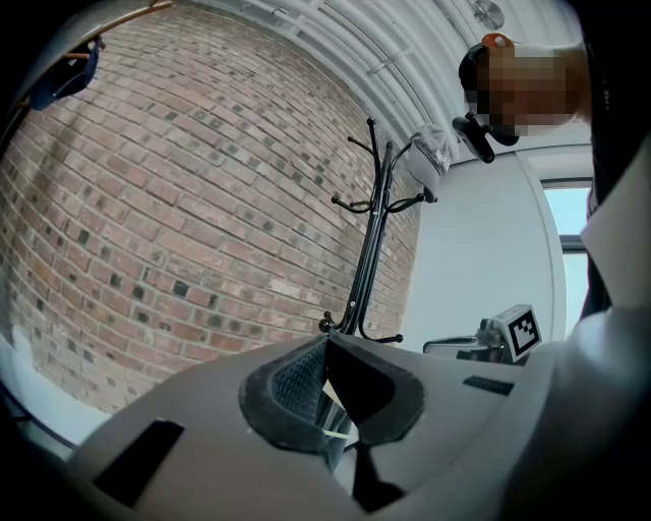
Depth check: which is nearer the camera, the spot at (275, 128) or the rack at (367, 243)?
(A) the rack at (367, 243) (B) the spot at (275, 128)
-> (A) the rack at (367, 243)
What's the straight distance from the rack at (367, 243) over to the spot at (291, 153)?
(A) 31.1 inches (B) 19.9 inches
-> (B) 19.9 inches
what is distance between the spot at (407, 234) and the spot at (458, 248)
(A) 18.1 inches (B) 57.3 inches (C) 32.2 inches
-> (A) 18.1 inches
